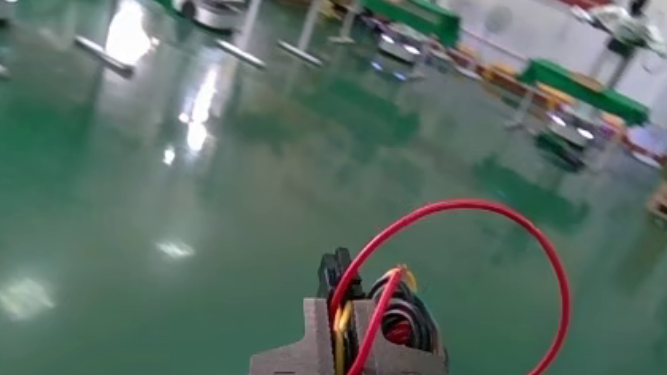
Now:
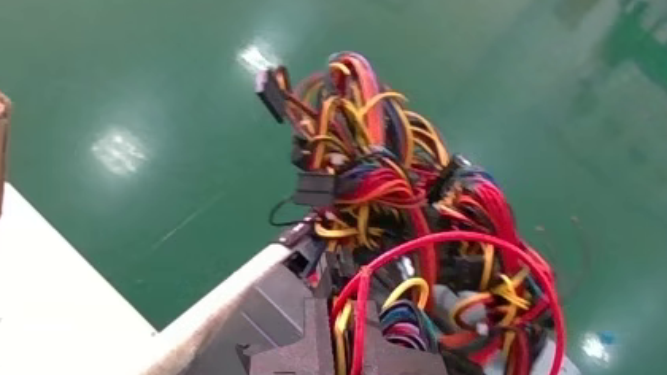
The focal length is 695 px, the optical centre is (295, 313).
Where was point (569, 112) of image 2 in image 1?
out of view
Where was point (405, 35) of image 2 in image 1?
[468, 328]
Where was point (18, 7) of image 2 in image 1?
[103, 351]
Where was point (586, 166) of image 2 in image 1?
out of view
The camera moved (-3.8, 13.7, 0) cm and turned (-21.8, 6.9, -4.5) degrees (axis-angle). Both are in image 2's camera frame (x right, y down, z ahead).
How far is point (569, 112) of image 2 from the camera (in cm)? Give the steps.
In image 1: out of view, so can't triangulate
Depth ≈ 334.6 cm
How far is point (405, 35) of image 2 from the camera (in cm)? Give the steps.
In image 1: (468, 328)
Lens distortion: small
Corrected for the turn = (468, 328) rotated by (21.8, -6.9, 4.5) degrees = (397, 66)
Disparity in y = 66 - 35 = 31 px
Pixels from centre = 66 - 313 = -247 px
Depth = (focal length × move down - pixels from centre × move ahead) / disparity = (695 × 13.7 - (-247) × 0) / 31 = (9521.5 - 0) / 31 = 9521.5 / 31 = 307.1 cm
